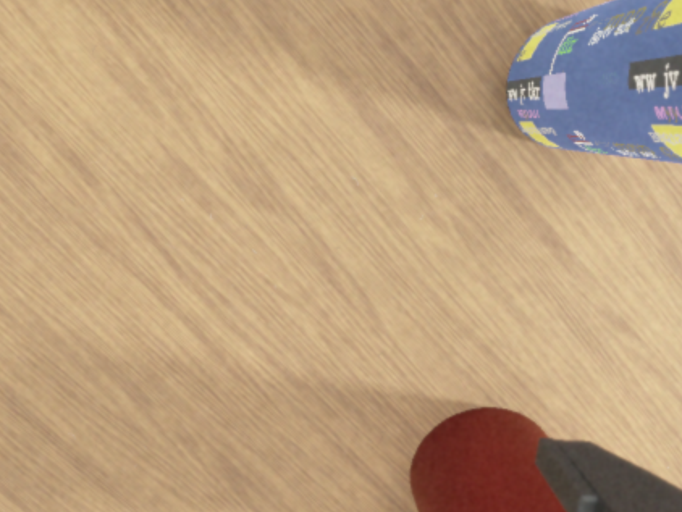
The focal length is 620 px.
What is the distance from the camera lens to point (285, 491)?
0.315 metres

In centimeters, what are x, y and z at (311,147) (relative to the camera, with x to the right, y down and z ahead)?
(-1.4, -4.8, 27.9)

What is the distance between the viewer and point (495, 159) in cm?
28.7

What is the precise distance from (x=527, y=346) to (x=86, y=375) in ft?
0.703

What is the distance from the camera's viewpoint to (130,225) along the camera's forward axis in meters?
0.279

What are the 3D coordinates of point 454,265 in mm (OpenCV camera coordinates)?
(52, 5, 296)

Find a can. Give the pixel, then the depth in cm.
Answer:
(676,70), 16.0 cm

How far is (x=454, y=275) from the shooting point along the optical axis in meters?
0.297

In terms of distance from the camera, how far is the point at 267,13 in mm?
265

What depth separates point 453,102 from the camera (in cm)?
28.0

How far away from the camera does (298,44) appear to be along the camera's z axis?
10.58 inches

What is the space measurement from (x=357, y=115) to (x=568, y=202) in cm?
10.3

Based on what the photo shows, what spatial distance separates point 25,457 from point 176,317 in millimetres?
111

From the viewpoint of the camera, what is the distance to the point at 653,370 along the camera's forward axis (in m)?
0.316
